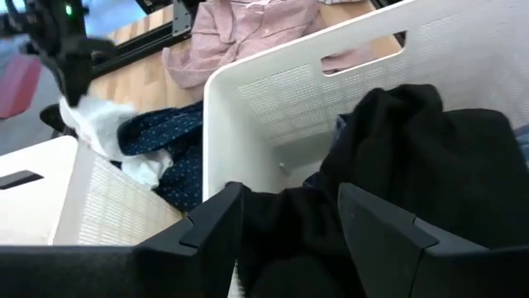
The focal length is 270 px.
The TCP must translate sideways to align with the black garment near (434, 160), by 10cm to the right.
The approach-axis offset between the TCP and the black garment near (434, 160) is 6cm.
